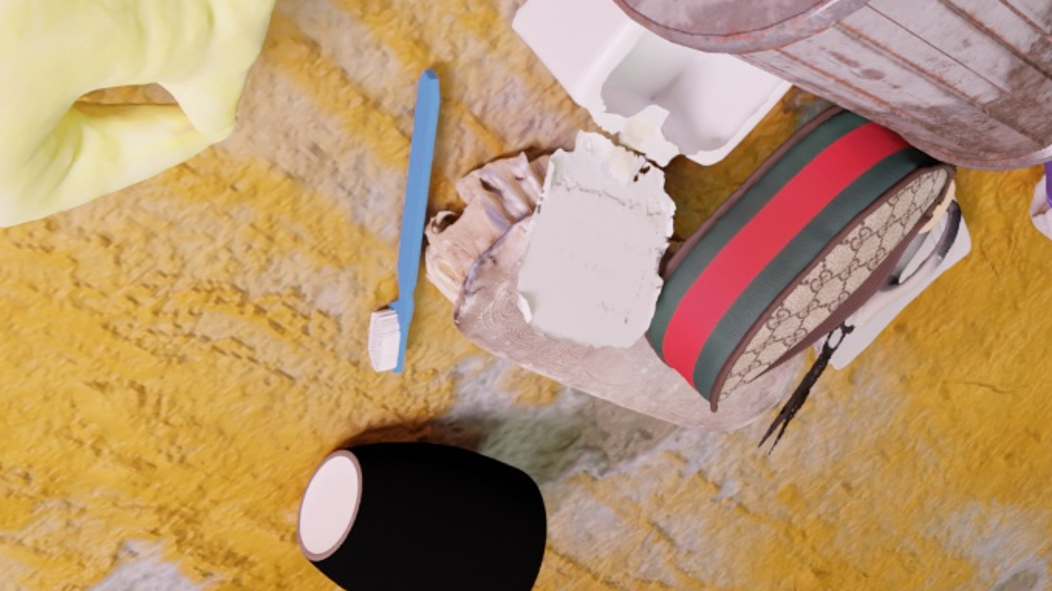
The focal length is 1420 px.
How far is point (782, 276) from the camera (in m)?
0.62
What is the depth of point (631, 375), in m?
0.66
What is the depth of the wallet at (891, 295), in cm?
80.1
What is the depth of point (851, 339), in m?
0.73
